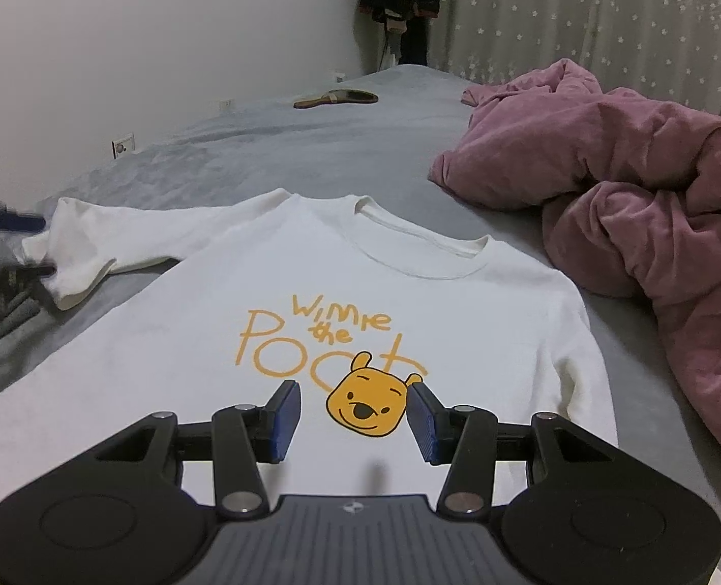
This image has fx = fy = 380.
camera to the spot at pixel x=242, y=365 distance pls
(in centimetres)
Answer: 24.1 centimetres
What is the Euclidean distance between the white long-sleeved cotton sweatshirt at x=330, y=305 and the spot at pixel x=242, y=365 in centimetres?
Answer: 8.3 centimetres
Can you see whether the spot at pixel x=468, y=45 or the spot at pixel x=597, y=114 is farther from the camera?
Answer: the spot at pixel x=468, y=45
What distance separates the spot at pixel x=468, y=45 from the spot at pixel x=297, y=195 in centimetres?
Answer: 217.2 centimetres
Hey, which is nearer the camera, the white long-sleeved cotton sweatshirt at x=330, y=305 or the spot at pixel x=276, y=47?
Answer: the white long-sleeved cotton sweatshirt at x=330, y=305
distance camera the spot at pixel x=297, y=195
(in centimetres)
Answer: 42.5 centimetres
How distant is the spot at pixel x=597, y=114 from the spot at pixel x=276, y=47 in centimetres?
Answer: 167.9 centimetres
what depth is the spot at pixel x=305, y=291 at
(in centimetres)
Answer: 30.0 centimetres
